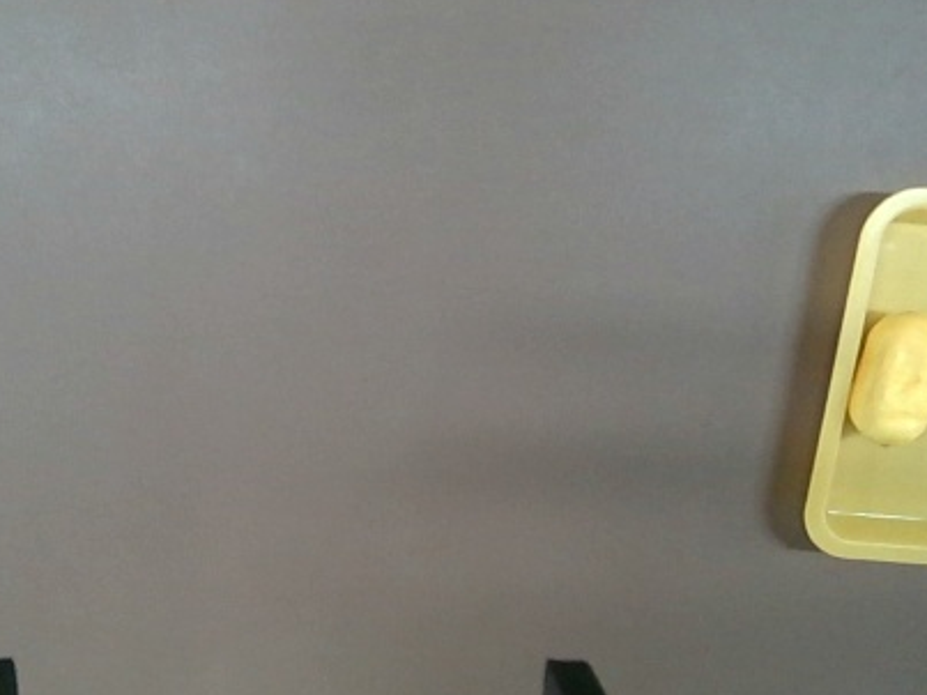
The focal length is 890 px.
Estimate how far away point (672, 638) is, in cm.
67.4
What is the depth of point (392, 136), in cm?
60.7
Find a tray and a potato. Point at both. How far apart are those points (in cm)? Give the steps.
Tray: at (826, 512), depth ≈ 64.1 cm
Potato: at (902, 378), depth ≈ 59.5 cm
Offset across the image ≈ 10.0 cm
Depth offset = 64.1 - 59.5 = 4.6 cm
Distance = sqrt(offset across the image^2 + depth offset^2) = sqrt(10.0^2 + 4.6^2) = 11.0 cm
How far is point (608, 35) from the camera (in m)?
0.589
